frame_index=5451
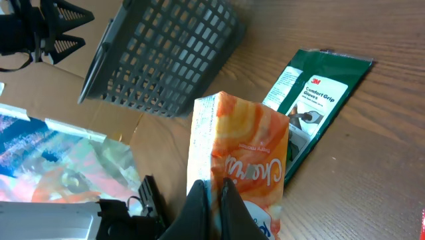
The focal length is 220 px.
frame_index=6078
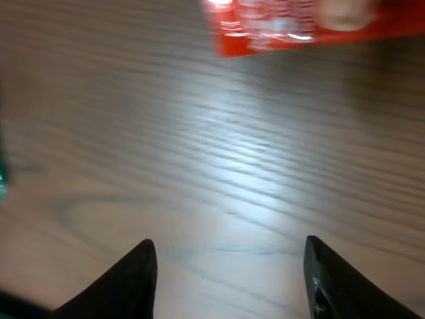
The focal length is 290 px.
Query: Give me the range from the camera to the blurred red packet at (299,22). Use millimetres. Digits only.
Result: 102
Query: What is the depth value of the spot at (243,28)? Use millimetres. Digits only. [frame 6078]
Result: 111
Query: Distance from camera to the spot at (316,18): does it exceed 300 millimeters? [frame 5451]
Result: yes
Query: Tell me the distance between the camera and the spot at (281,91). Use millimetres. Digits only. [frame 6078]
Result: 126
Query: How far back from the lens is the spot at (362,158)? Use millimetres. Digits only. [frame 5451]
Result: 265
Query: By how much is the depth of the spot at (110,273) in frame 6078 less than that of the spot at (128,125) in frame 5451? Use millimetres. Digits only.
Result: 909
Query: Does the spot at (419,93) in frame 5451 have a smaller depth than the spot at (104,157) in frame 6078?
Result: no
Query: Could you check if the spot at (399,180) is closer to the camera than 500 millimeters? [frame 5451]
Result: yes
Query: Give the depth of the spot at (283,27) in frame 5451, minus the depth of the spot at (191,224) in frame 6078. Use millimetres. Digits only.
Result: 273
